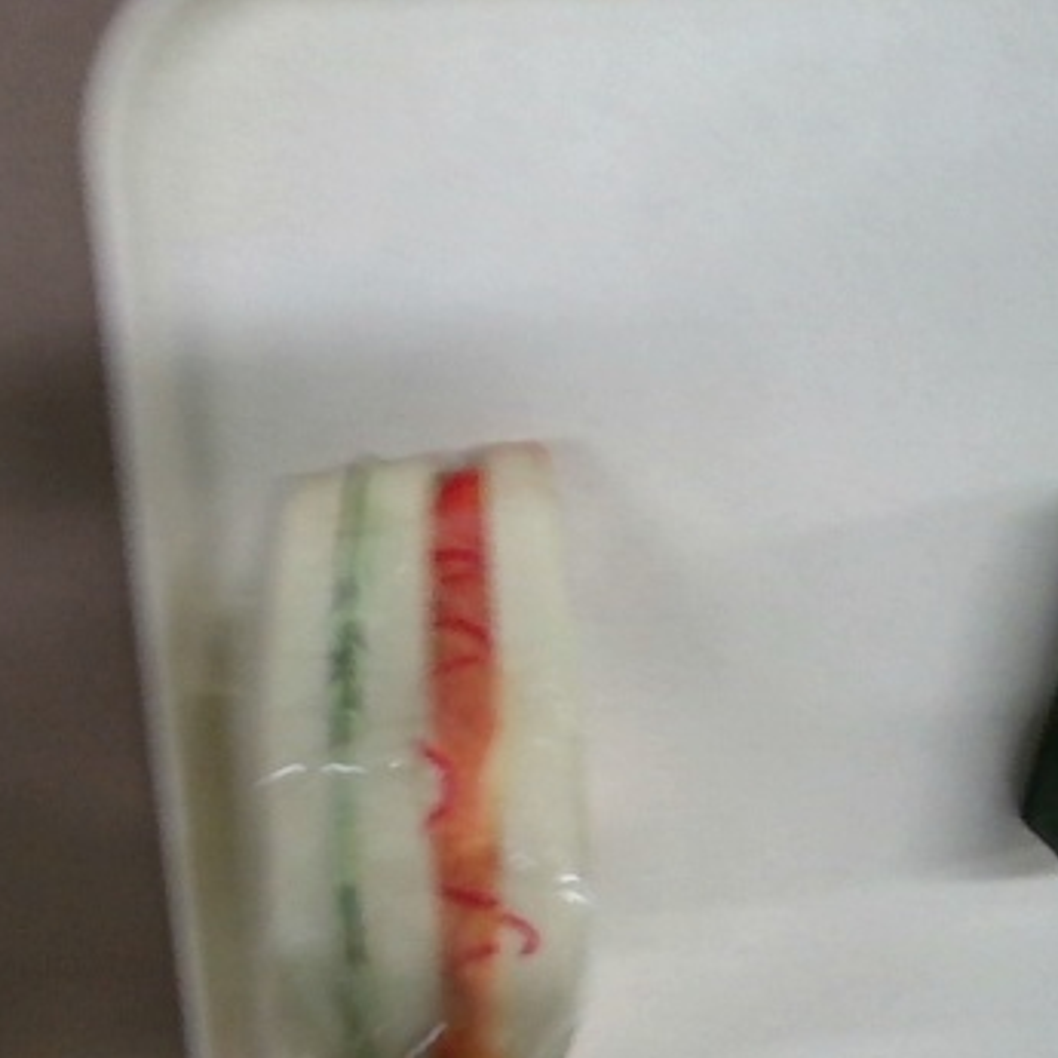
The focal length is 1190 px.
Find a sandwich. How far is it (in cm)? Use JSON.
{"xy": [412, 881], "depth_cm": 14.8}
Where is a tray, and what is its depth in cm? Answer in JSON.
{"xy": [897, 176], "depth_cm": 19.9}
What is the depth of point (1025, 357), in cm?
20.8
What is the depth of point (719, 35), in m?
0.19
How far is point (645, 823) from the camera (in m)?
0.24
